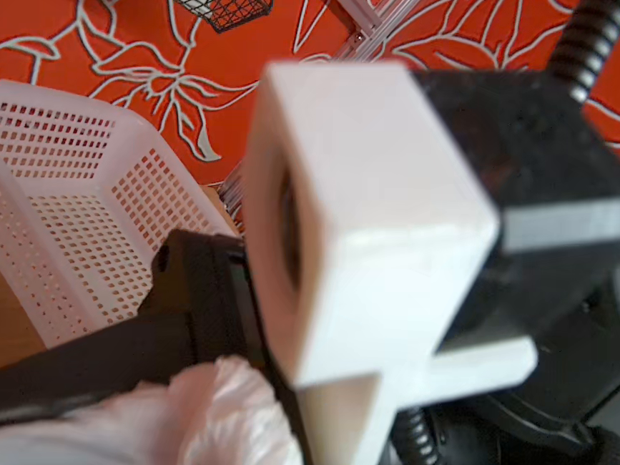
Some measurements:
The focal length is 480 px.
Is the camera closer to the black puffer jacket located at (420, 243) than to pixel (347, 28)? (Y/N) No black puffer jacket visible.
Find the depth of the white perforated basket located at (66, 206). 55.2 cm.
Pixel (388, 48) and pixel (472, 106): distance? 83.2 cm.
